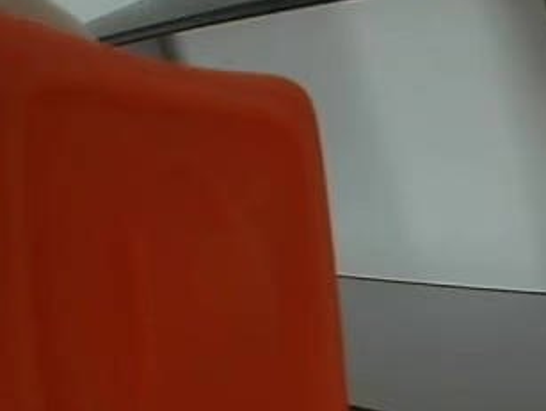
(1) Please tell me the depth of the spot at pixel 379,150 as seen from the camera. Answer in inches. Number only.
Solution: 7.7
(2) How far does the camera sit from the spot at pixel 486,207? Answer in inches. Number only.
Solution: 7.2
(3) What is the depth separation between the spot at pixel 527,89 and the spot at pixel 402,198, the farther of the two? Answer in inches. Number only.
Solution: 1.4
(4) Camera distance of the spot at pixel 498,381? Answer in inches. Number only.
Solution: 6.7
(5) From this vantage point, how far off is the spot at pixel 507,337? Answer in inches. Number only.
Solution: 7.0
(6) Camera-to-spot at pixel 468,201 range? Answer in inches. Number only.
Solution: 7.3
